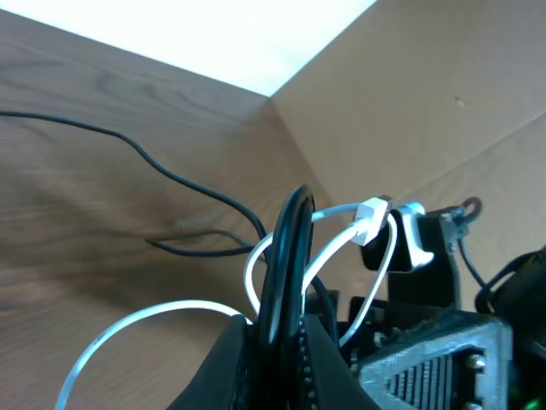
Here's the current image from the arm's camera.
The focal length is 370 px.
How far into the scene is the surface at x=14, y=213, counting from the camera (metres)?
around 0.317 m
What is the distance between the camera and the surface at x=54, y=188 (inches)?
around 14.2 in
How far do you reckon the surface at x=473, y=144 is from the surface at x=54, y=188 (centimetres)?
around 76.4 cm
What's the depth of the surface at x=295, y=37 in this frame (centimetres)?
around 79.8 cm
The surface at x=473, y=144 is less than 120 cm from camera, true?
yes
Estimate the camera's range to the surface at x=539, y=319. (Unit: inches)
around 9.1 in
